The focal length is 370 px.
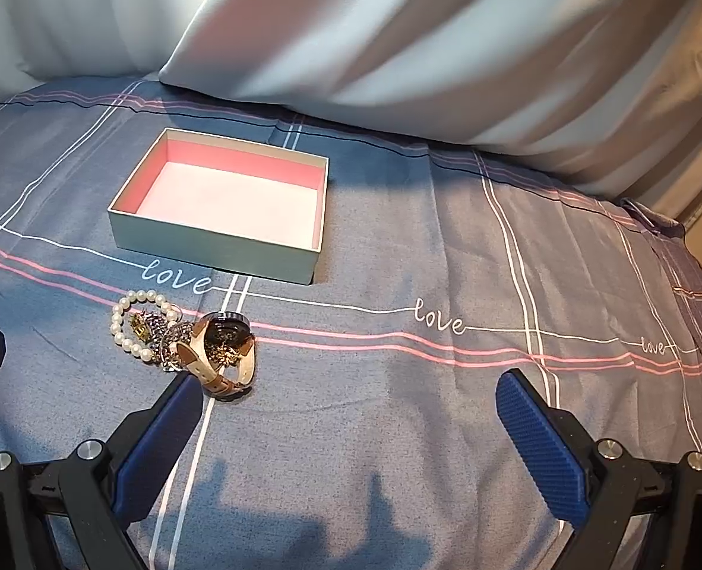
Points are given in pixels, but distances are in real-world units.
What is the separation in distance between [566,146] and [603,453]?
613mm

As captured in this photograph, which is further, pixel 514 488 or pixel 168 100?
pixel 168 100

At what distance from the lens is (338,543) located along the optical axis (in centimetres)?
19.7

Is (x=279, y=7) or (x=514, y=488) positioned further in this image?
(x=279, y=7)

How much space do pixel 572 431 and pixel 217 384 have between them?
222mm

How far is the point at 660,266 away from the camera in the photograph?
537 mm

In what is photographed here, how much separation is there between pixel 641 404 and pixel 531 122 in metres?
0.431

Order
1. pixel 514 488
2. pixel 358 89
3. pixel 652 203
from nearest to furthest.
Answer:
1. pixel 514 488
2. pixel 358 89
3. pixel 652 203

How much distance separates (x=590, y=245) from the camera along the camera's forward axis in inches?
19.90

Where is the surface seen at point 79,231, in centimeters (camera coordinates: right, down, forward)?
(-28.2, -5.2, 29.9)

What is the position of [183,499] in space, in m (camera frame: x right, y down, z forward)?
(-0.109, 0.143, 0.192)

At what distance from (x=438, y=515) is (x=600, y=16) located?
55.0 cm

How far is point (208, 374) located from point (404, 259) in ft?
0.785

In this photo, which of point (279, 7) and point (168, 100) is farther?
point (168, 100)

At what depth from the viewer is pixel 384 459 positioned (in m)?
0.245

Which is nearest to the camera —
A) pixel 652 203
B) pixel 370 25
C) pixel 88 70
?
pixel 370 25

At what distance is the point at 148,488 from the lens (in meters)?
0.069

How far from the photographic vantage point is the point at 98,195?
33.4 cm

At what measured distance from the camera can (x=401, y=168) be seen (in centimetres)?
49.5

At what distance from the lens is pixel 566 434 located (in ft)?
0.241

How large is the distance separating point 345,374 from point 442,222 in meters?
0.242

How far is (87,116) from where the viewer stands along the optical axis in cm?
41.8

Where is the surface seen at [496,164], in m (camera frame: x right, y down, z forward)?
(0.254, -0.207, 0.574)
